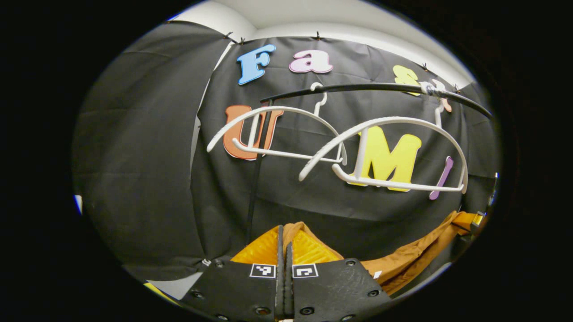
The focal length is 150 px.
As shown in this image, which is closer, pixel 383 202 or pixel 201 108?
pixel 383 202

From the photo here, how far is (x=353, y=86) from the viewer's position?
205 mm

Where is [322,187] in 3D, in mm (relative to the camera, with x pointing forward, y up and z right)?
(584, -112, 154)

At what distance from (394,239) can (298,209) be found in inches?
23.23

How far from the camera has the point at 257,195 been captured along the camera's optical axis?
65.5cm

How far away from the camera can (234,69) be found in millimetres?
610

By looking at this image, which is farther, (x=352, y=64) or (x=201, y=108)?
(x=201, y=108)

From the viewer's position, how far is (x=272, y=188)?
25.02 inches

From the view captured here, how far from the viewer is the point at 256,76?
59.6 centimetres

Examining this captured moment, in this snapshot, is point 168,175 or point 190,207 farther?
point 190,207

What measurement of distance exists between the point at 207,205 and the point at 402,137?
3.639 ft

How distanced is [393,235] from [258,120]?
956mm

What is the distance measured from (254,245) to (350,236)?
2.134 feet

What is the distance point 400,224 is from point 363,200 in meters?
0.307

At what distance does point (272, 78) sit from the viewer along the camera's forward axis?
58.9 centimetres

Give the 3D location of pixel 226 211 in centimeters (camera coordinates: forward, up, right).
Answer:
(72.9, -30.9, -34.3)

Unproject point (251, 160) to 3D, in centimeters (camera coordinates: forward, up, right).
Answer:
(64.9, 2.1, -16.1)

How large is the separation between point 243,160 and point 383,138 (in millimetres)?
646

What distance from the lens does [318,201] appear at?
58.7cm

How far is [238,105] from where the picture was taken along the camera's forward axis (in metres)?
0.629

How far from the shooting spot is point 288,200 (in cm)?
62.0
